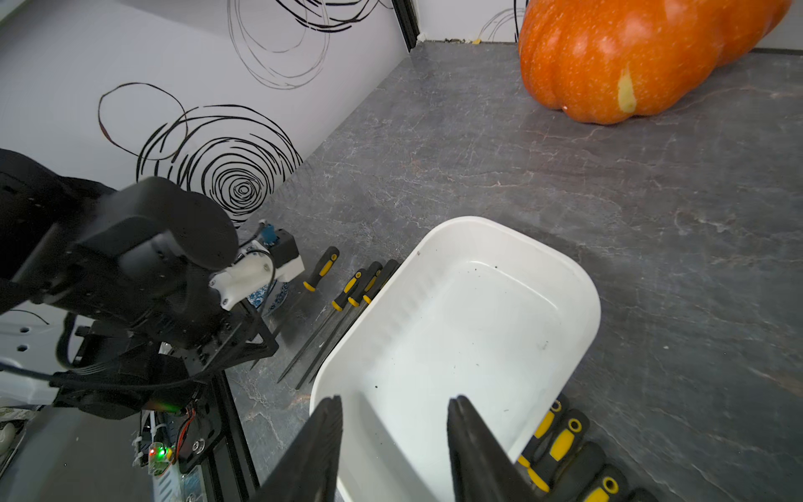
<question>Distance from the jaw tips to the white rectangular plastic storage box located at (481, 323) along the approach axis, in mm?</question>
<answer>Around 167 millimeters.</answer>
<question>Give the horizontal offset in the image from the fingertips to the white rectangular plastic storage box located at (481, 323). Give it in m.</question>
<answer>0.09 meters right.</answer>
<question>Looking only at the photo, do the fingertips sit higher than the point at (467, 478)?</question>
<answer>Yes.</answer>
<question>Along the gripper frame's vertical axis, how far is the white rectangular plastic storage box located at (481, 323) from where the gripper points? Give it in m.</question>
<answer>0.11 meters down.</answer>
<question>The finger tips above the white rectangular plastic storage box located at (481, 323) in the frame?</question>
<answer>No.</answer>
